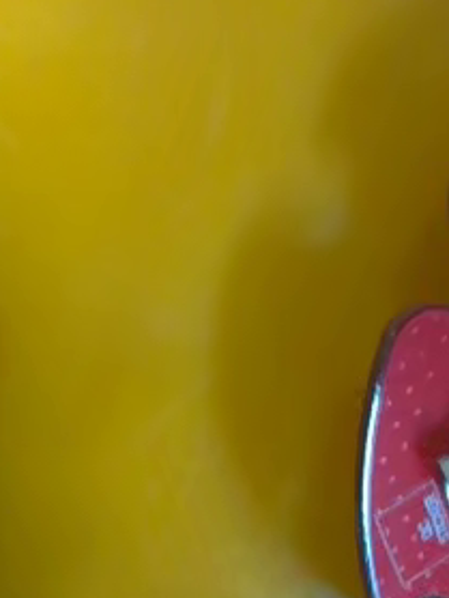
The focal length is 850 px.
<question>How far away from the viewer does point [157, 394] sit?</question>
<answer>I'd estimate 92 mm.</answer>
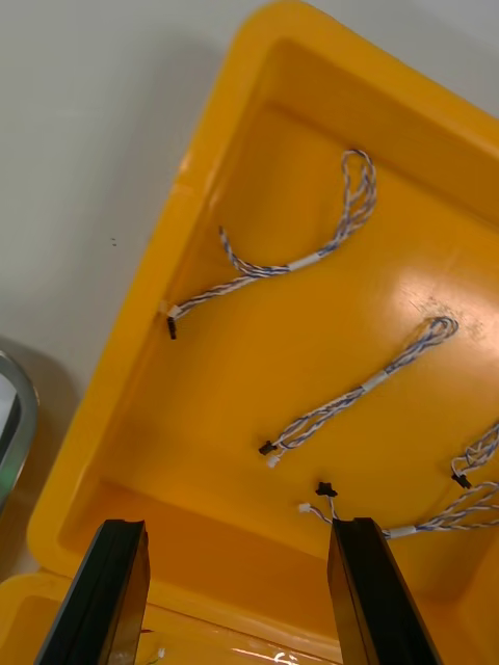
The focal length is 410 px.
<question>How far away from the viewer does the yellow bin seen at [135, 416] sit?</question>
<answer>I'd estimate 274 mm.</answer>
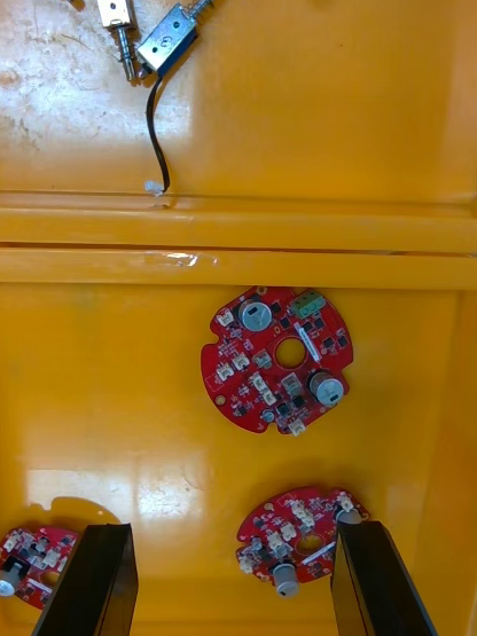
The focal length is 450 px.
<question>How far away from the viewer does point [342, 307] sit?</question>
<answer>I'd estimate 268 mm.</answer>
